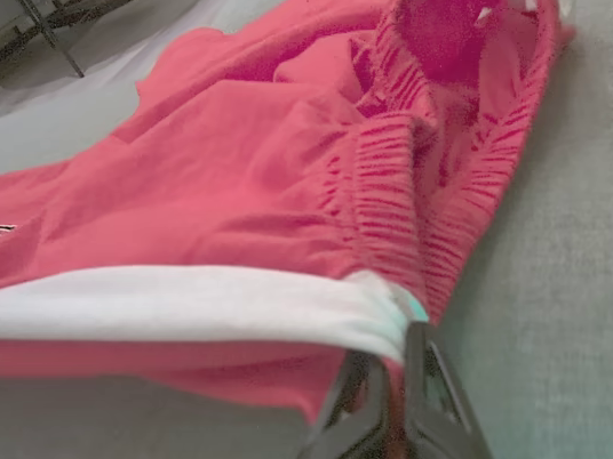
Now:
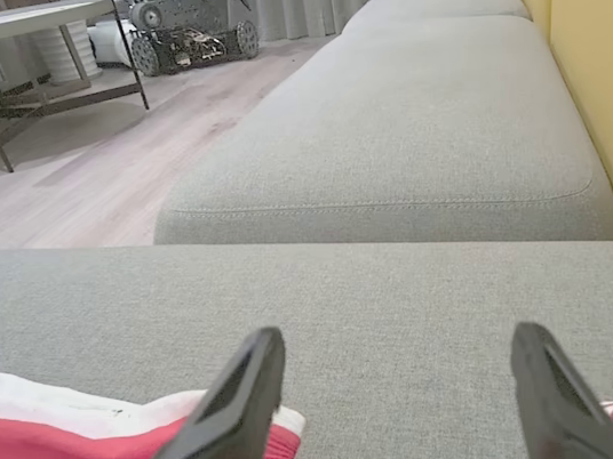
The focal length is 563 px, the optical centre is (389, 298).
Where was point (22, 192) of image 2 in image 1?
[99, 90]
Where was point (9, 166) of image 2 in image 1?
[79, 71]
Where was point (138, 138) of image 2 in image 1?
[197, 19]
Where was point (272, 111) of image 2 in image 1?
out of view
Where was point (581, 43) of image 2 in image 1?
out of view
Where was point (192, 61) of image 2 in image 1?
out of view
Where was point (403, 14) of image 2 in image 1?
out of view
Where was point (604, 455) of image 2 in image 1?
on the gripper
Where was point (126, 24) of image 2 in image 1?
out of view
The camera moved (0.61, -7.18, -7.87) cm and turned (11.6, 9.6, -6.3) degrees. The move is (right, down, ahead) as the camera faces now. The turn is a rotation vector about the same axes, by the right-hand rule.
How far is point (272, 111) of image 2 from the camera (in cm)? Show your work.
Same point in image 1: out of view, so can't triangulate
Depth by eye ≈ 87.5 cm
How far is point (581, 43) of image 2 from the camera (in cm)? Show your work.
Same point in image 1: out of view, so can't triangulate
Depth by eye ≈ 92.1 cm
